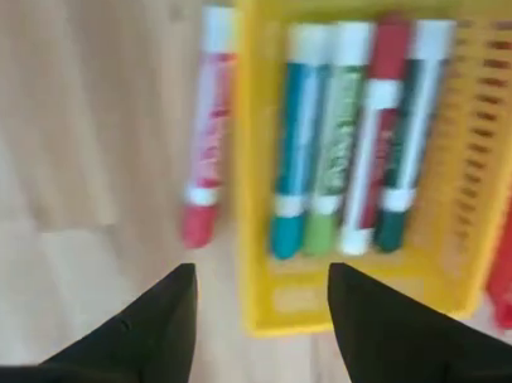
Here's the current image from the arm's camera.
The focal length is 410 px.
Is the yellow basket at <474, 166> sitting left or right of the fingertips?
Right.
After a 0.2 meters push forward along its pointing axis, is the end effector still shy of the yellow basket at <474, 166>? True or false?
False.
